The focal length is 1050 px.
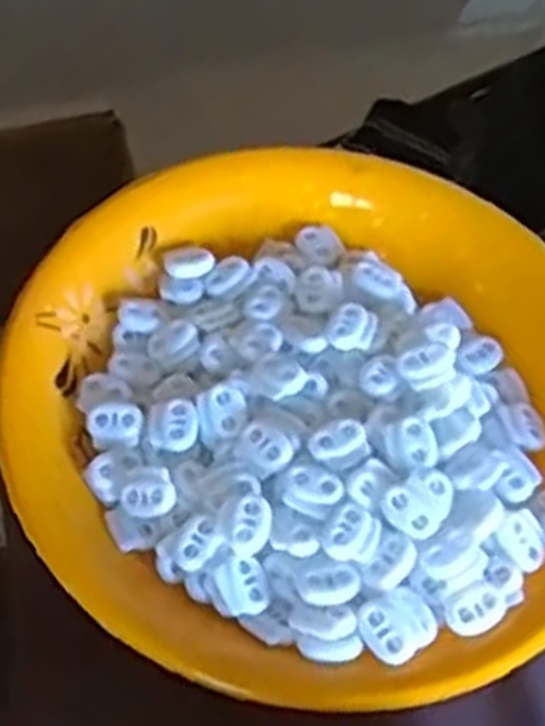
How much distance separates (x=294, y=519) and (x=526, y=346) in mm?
135

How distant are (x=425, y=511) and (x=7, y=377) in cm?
16.8

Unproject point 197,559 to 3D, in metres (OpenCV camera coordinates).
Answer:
(-0.028, 0.071, 0.381)

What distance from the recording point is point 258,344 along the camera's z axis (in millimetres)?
431

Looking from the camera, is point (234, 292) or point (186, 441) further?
point (234, 292)

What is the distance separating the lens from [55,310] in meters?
0.432

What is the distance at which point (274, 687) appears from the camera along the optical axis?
1.176 feet

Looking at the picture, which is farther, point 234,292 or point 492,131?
point 492,131

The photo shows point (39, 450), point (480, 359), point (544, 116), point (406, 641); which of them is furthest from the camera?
point (544, 116)

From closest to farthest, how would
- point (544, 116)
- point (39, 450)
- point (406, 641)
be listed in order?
point (406, 641) < point (39, 450) < point (544, 116)

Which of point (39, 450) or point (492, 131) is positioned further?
point (492, 131)

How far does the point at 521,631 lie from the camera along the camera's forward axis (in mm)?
376

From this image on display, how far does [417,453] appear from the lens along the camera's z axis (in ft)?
1.323

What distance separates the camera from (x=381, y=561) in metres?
0.380

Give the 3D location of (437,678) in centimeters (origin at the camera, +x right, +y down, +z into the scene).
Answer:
(5.4, 10.5, 36.2)

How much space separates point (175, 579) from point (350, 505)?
7.0 cm

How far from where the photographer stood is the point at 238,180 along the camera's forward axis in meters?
0.483

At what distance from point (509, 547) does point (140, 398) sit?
152 mm

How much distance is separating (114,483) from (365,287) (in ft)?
0.452

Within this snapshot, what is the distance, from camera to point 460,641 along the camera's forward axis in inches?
14.78

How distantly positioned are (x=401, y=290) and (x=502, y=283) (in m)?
0.043

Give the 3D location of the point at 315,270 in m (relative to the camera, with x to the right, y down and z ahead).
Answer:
(0.018, -0.041, 0.465)

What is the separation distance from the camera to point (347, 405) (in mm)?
422
